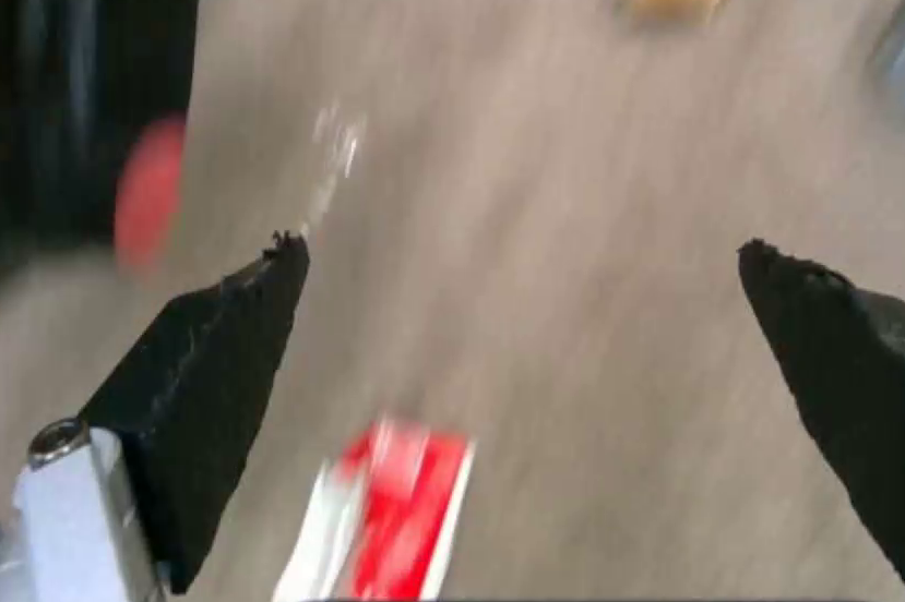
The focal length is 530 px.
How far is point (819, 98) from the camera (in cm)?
45.1
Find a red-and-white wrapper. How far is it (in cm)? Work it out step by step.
Position in the image: (374, 541)
Endpoints: (308, 510), (451, 543)
Size in pixels = sqrt((451 - 308)^2 + (543 - 510)^2) = 147 px
Physical size: about 9.8 cm
Distance from the camera = focal length * physical size / size in pixels = 530 * 9.8 / 147 = 35.3 cm
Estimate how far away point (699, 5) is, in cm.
46.4
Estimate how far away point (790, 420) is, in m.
0.38
